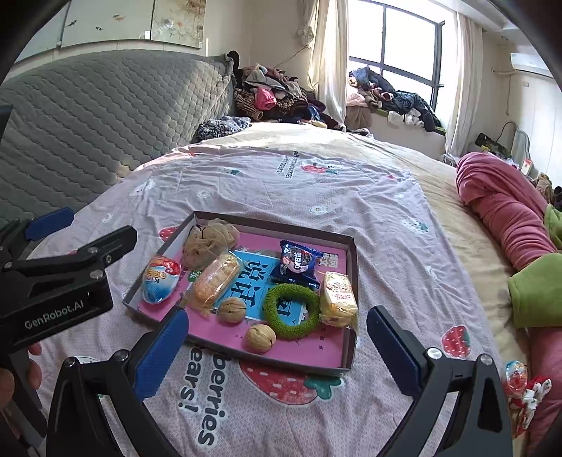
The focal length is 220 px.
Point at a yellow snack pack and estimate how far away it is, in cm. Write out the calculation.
Location: (338, 295)
Edges: (319, 301), (356, 302)
Apparent size = √((356 - 319)² + (302 - 301)²) = 37 px
Actual size ≈ 4.5 cm
Depth = focal length × actual size / apparent size = 220 × 4.5 / 37 = 26.8 cm
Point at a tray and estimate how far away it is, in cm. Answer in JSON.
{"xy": [348, 352], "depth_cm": 22.1}
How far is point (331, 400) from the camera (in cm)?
18.7
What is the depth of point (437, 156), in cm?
205.1
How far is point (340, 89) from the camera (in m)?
1.833
